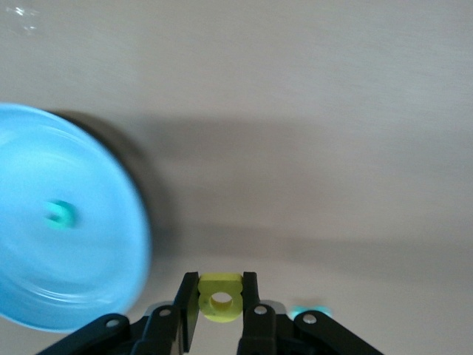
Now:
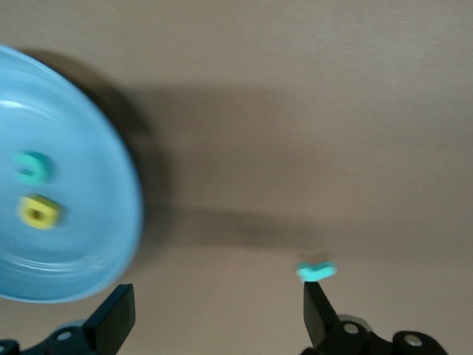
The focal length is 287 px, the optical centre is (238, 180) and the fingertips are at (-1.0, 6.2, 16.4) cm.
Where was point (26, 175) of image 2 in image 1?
[54, 221]
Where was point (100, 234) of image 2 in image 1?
[112, 270]
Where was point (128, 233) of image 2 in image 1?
[136, 269]
